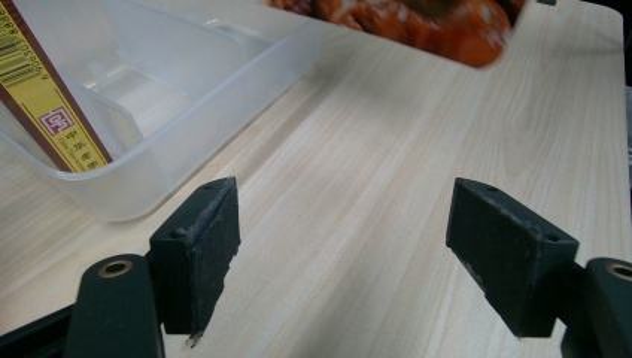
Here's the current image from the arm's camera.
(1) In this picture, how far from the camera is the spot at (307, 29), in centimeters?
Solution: Around 23.7 cm.
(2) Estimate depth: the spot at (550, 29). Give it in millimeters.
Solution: Around 349 mm.
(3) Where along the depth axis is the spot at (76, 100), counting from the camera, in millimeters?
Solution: Around 160 mm.
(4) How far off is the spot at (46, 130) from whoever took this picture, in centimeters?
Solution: Around 14.8 cm.
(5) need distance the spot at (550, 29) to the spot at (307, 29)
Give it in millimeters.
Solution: Around 290 mm.
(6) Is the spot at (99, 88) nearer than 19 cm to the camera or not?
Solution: No.
